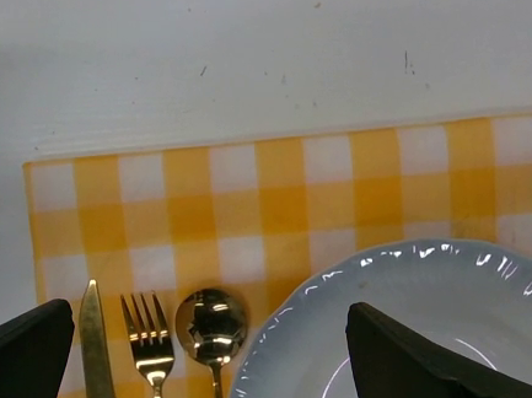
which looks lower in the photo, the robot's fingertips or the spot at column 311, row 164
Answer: the robot's fingertips
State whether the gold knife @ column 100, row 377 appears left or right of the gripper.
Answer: left
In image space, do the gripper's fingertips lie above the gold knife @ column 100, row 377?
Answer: yes
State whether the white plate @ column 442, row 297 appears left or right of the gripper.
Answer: right
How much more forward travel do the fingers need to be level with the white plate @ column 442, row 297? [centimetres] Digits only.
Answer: 5.9
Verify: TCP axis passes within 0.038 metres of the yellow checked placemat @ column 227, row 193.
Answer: no
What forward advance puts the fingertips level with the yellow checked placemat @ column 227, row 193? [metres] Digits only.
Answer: 0.113
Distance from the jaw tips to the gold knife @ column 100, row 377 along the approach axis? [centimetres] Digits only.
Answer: 4.1
